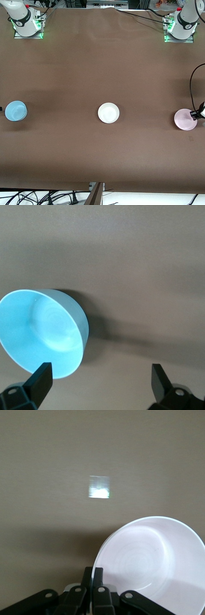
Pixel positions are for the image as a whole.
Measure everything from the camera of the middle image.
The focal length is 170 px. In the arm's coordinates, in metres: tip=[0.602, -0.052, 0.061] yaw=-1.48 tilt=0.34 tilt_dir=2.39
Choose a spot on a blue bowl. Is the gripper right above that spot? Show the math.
Blue bowl: pixel (39, 331)
Going straight down, the gripper lands at: (118, 335)
Gap right in the picture ≈ -0.119 m
Gap up in the picture ≈ -0.007 m (measured in the arm's xy plane; from this camera angle, the point appears above the landing spot)
Picture right, in the arm's axes = (cos(yaw), sin(yaw)) = (cos(-1.48), sin(-1.48)) = (0.091, -0.996)
Picture up, in the arm's axes = (-sin(yaw), cos(yaw)) = (0.996, 0.091)
Move = gap right × picture right + gap up × picture up = -0.119 × (0.091, -0.996) + (-0.007) × (0.996, 0.091) = (-0.018, 0.118) m
New position = tip + move = (0.602, -0.052) + (-0.018, 0.118) = (0.584, 0.066) m
Length of the move = √((-0.018)² + 0.118²) = 0.119 m
Lined up (within 0.02 m)? 0.119 ≥ 0.02, so no
